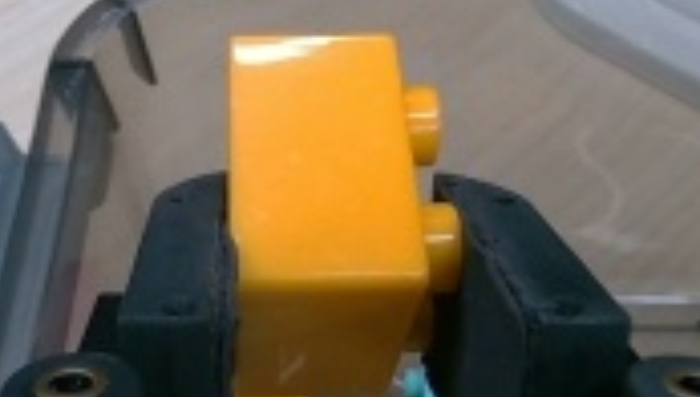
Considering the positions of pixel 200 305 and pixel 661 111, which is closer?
pixel 200 305

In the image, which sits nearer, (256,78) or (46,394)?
(46,394)

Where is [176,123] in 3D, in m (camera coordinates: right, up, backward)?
(-0.046, 0.020, -0.227)

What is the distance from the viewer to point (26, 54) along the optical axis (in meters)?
0.38

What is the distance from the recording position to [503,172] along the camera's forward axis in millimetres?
263

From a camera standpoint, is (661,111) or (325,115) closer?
(325,115)

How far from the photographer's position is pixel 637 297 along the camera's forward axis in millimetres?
300

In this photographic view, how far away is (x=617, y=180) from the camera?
26.7cm

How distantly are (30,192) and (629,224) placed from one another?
0.610ft

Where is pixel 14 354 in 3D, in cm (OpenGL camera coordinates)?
(-5.9, -2.7, -14.8)

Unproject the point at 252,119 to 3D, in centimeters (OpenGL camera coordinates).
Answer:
(-1.1, 0.9, -10.1)

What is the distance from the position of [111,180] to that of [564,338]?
0.472ft

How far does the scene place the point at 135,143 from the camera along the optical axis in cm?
21.6

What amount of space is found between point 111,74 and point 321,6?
5.3 centimetres

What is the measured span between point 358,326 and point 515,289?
0.02 m

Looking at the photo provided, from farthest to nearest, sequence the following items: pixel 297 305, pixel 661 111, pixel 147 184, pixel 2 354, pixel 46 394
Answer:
pixel 661 111 > pixel 147 184 > pixel 2 354 > pixel 297 305 > pixel 46 394

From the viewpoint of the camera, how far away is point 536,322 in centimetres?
7.5

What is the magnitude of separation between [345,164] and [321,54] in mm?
19

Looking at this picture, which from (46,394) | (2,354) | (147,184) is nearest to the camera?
(46,394)

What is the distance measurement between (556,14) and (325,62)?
128 mm

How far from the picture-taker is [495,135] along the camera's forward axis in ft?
0.82

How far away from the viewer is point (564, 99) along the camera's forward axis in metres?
0.24

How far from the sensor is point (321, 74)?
0.353 feet
